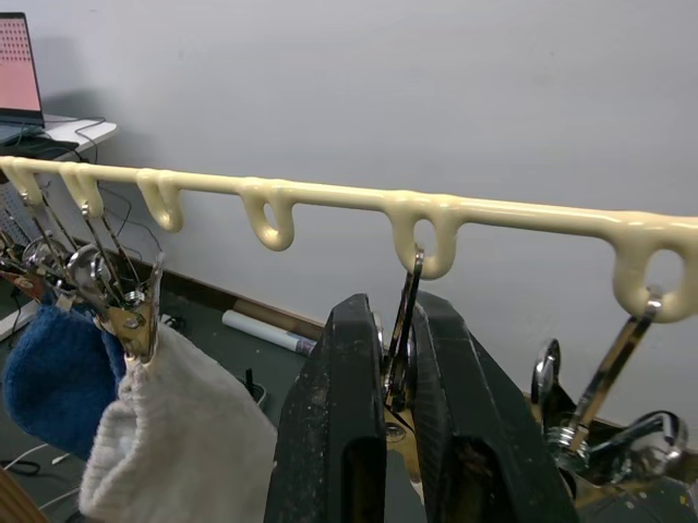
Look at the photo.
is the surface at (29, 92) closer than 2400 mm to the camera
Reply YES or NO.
YES
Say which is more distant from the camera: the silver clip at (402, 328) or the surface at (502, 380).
The silver clip at (402, 328)
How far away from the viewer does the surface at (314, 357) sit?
About 76 mm
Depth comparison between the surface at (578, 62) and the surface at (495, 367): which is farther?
The surface at (578, 62)
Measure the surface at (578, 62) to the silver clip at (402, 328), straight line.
About 681 mm
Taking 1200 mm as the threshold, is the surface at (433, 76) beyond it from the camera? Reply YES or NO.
NO
